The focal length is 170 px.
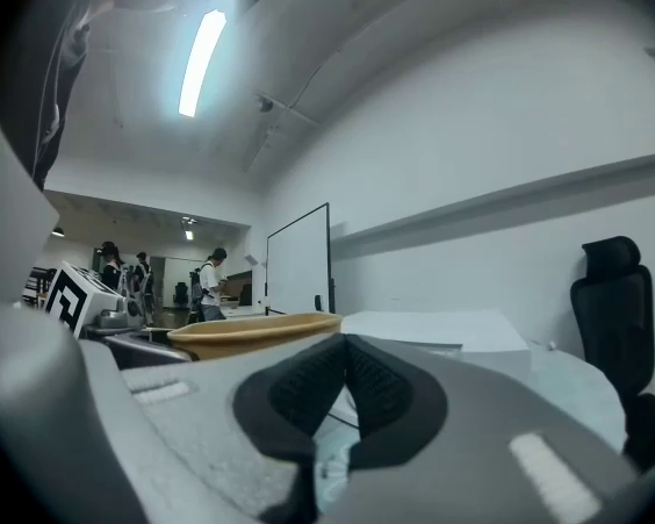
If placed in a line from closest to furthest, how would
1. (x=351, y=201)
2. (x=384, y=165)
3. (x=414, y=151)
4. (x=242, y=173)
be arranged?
(x=414, y=151) → (x=384, y=165) → (x=351, y=201) → (x=242, y=173)

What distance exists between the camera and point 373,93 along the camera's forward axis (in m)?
1.198

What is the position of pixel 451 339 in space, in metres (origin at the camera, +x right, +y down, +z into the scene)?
(0.205, 0.137, 0.245)

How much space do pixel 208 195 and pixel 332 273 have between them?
243.0 centimetres

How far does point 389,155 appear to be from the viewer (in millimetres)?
1078

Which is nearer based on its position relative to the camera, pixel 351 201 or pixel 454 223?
pixel 454 223

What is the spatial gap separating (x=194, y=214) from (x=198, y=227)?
2829mm

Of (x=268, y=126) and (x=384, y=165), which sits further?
(x=268, y=126)

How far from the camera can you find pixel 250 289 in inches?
127.51

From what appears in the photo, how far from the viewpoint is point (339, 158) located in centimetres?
150.2

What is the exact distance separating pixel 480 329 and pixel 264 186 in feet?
11.690

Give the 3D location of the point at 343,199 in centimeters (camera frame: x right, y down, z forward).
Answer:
(12.9, -53.5, 142.9)

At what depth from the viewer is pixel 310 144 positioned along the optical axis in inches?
77.17

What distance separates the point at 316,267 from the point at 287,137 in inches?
78.12

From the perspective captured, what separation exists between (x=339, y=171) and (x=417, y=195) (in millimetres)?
841

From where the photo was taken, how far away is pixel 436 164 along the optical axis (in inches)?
32.35

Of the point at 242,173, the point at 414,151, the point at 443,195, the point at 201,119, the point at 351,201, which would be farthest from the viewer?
the point at 242,173

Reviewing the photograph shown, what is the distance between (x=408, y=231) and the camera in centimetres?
110.2

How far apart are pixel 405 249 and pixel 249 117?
8.237 feet

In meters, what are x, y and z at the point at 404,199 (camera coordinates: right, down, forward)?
(0.481, -0.391, 0.988)

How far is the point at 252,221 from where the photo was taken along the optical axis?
115.09 inches

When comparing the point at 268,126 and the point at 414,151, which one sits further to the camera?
the point at 268,126

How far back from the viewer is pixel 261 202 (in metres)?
3.039
